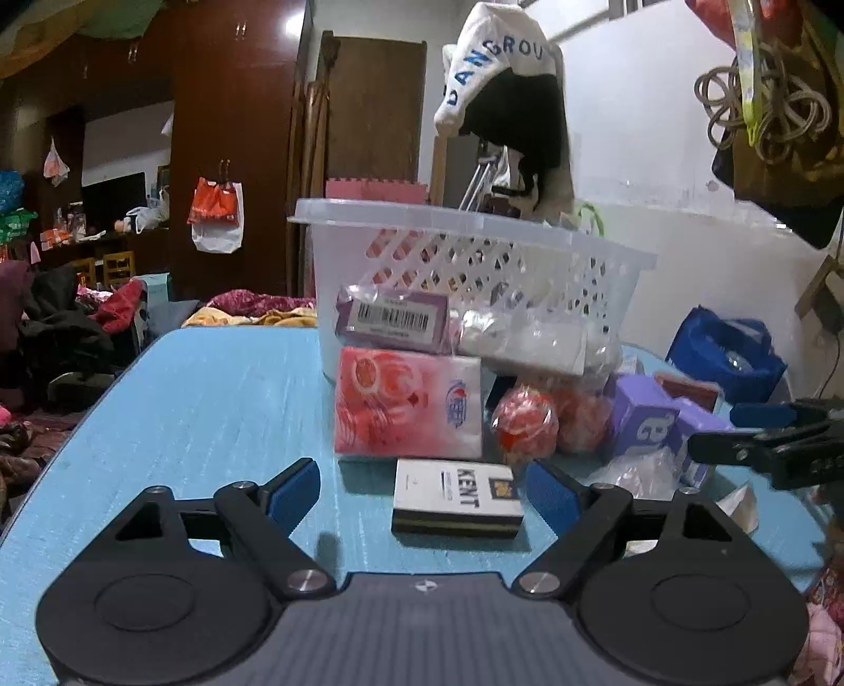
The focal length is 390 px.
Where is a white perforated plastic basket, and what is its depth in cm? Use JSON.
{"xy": [475, 264], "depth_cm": 24.2}
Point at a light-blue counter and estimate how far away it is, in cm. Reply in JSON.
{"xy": [201, 401], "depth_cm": 23.2}
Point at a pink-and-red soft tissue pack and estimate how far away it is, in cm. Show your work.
Location: (409, 407)
Endpoints: (335, 400), (481, 407)
Span in pixels = sqrt((481 - 335)**2 + (407 - 400)**2) = 146 px
Physical span ~ 7.2 cm
Distance from the camera = focal length * physical span / span in pixels = 390 * 7.2 / 146 = 19.2 cm
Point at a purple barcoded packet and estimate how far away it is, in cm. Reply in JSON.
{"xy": [396, 317], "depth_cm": 20.4}
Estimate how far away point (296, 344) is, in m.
0.337
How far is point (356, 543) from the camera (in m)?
0.154
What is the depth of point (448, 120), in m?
1.054
